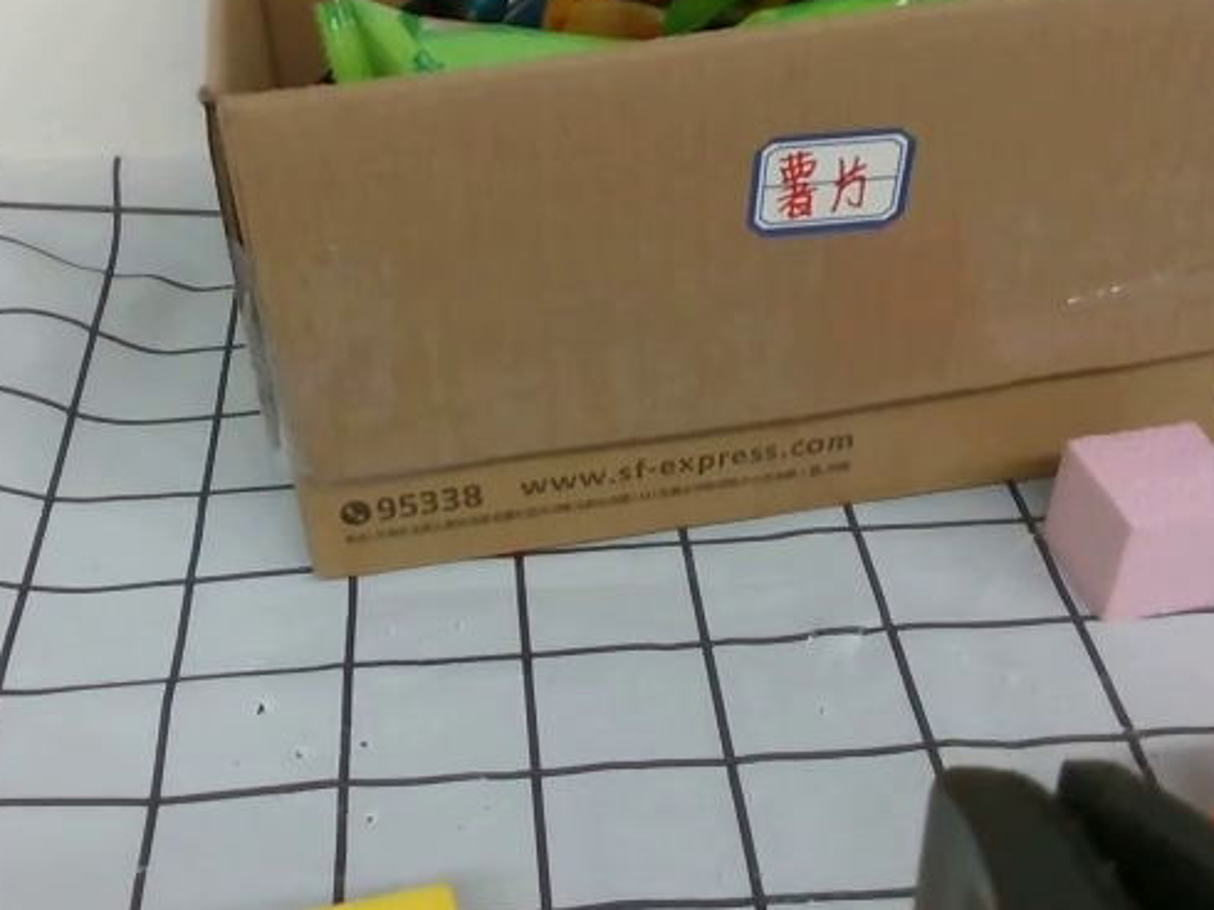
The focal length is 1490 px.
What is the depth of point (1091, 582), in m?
0.402
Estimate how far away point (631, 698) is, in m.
0.397
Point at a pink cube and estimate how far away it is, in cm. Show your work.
Pixel: (1146, 525)
Edges: (1134, 430), (1161, 611)
Size in the image = sqrt((1161 - 1134)^2 + (611 - 430)^2) = 183 px
Actual size ≈ 4.9 cm
Distance = focal length * actual size / size in the image = 1490 * 4.9 / 183 = 39.9 cm
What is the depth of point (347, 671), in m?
0.411
